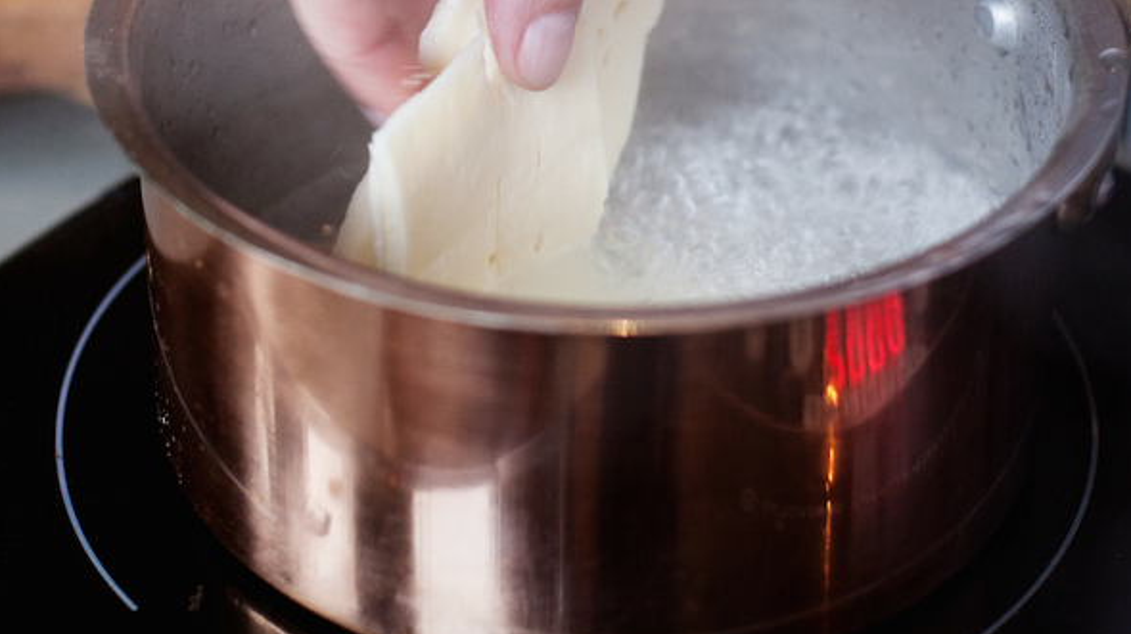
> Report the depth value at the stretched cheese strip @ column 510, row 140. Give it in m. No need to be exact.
roughly 0.52m
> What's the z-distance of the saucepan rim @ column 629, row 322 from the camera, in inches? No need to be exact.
roughly 17in
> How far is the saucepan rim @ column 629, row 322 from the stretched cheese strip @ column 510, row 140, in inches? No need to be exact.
roughly 4in
